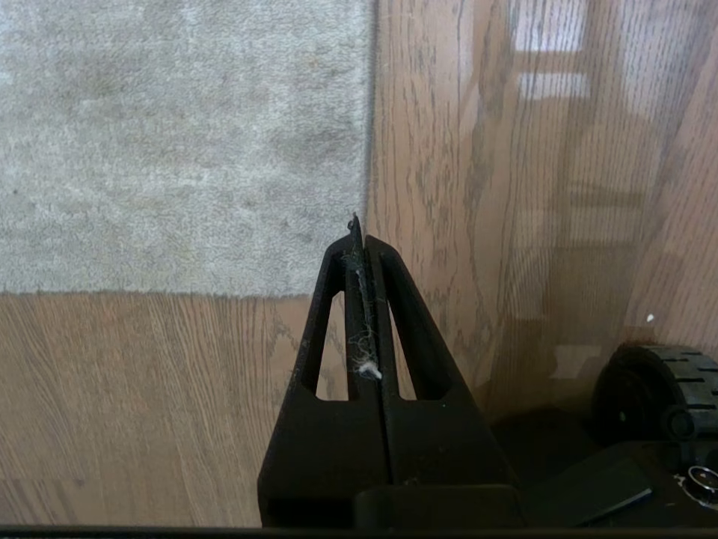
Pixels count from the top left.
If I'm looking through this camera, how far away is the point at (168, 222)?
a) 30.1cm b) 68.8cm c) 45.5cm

c) 45.5cm

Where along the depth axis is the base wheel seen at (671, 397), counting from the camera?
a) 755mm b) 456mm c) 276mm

b) 456mm

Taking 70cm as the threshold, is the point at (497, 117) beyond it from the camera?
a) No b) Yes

a) No

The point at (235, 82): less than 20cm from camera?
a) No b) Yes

a) No

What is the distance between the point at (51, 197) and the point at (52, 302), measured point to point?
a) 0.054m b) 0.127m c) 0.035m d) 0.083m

b) 0.127m

